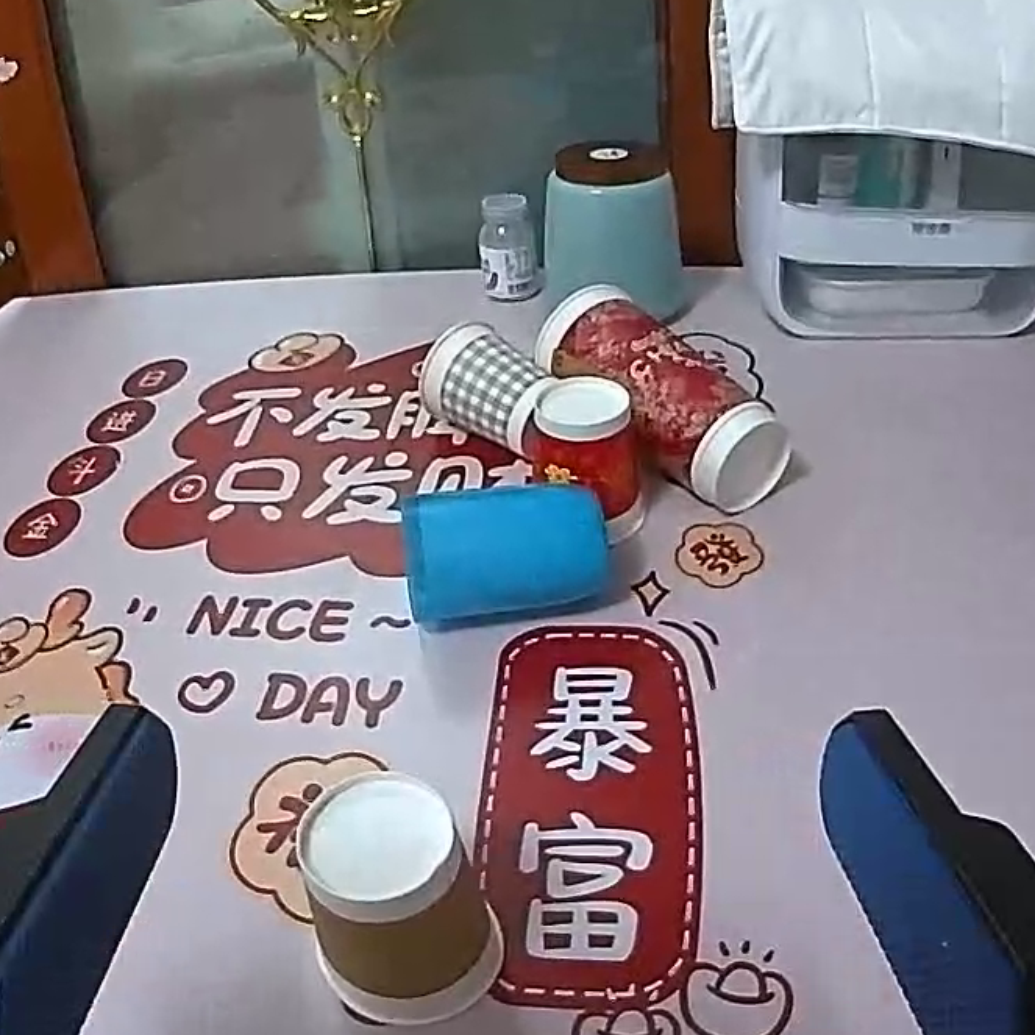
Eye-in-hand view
Q: If the teal canister seen at (608, 219) and the brown paper cup seen at (408, 937) swapped places, on which side of the teal canister seen at (608, 219) would the brown paper cup seen at (408, 937) then be in the image, right or left?
A: right
Q: A curtain drawn across the picture starting from the right side would cover which first, the small red cup seen at (581, 437) or the brown paper cup seen at (408, 937)?
A: the small red cup
Q: Which direction should the brown paper cup seen at (408, 937) be pushed, away from the camera or toward the camera, so it ends up the same distance from the lens as the small bottle seen at (512, 275)?
A: away from the camera
Q: Ranking the objects by how close they appear to the image's bottom edge, closest first, does the small bottle seen at (512, 275) rank above the small red cup seen at (581, 437)?
A: no
